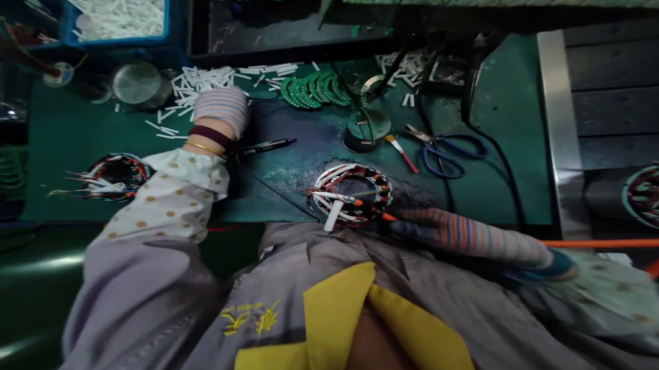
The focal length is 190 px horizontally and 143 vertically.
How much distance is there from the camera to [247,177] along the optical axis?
0.354 m

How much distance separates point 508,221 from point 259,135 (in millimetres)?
480

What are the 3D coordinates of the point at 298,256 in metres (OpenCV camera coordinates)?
(-0.038, 0.115, 0.232)

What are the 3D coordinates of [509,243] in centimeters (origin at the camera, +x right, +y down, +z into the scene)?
(19.2, 8.3, 23.6)

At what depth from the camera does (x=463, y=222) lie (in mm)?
252

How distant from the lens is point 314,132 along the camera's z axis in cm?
36.1

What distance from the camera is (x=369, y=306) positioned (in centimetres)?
18.0

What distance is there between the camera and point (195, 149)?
24.1 cm

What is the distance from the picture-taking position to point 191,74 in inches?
13.84

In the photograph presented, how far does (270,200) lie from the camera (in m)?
0.345

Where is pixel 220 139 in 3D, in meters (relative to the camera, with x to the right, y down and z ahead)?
(-0.155, -0.087, 0.257)

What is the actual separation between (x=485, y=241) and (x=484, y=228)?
0.78 inches

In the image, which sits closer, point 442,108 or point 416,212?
point 416,212

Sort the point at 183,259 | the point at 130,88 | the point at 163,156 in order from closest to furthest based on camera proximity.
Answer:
the point at 183,259
the point at 163,156
the point at 130,88

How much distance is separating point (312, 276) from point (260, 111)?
37.0cm

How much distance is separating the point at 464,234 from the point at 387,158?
18.7cm

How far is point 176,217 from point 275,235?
0.870 feet

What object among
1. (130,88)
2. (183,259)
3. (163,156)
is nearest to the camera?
(183,259)

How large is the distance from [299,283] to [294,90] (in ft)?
1.272

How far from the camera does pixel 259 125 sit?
35.9 centimetres

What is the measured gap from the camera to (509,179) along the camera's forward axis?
368 millimetres

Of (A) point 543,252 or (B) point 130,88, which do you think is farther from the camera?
(B) point 130,88

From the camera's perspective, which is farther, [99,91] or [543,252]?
[99,91]
